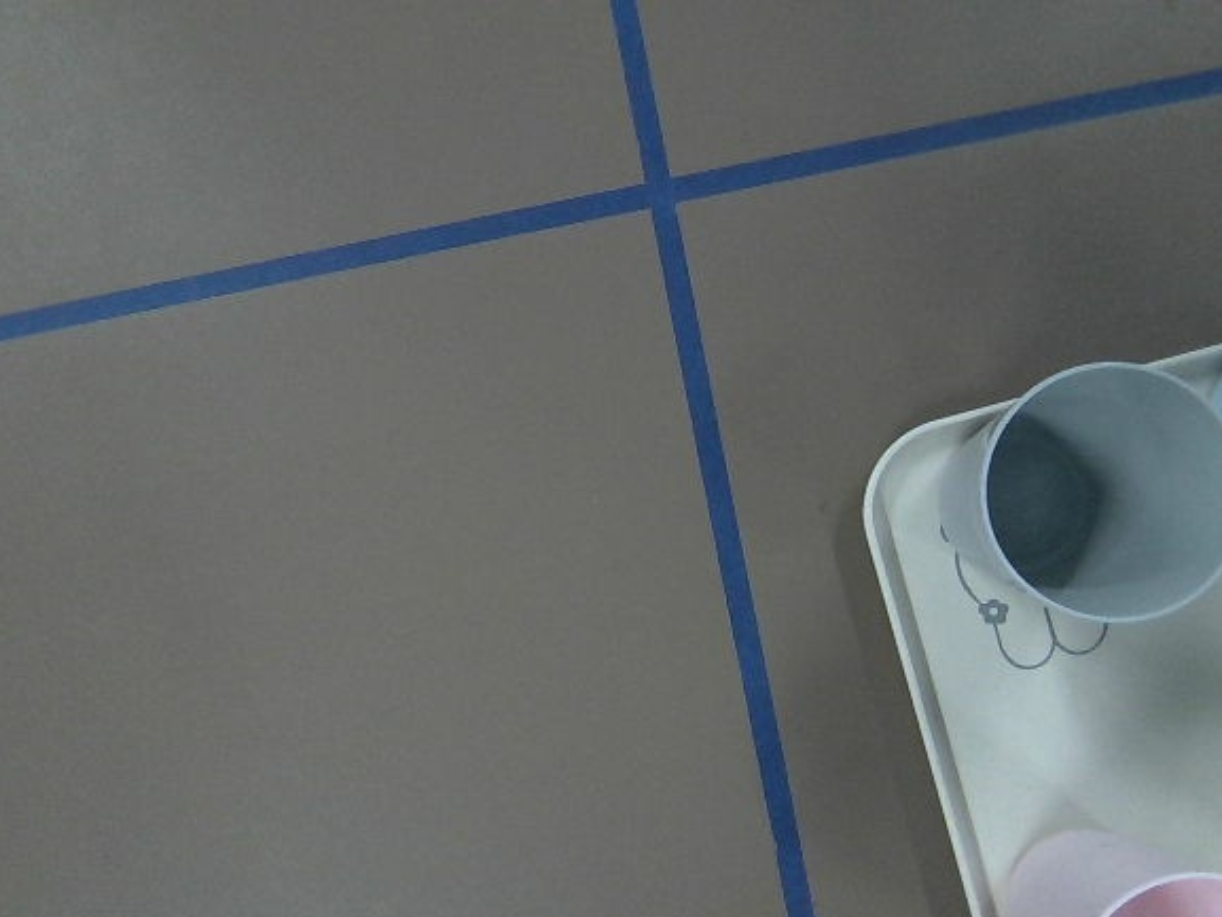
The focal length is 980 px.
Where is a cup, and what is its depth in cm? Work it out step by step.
Pixel: (1095, 496)
Edge pixels: (1038, 598), (1166, 376)
Apparent size = √((1166 − 1038)² + (598 − 376)²) = 256 px
True size ≈ 8.8 cm
Distance from the camera = focal length × true size ÷ apparent size = 980 × 8.8 ÷ 256 = 33.7 cm
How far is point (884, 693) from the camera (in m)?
0.37
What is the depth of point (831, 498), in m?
0.38
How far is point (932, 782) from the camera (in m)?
0.37
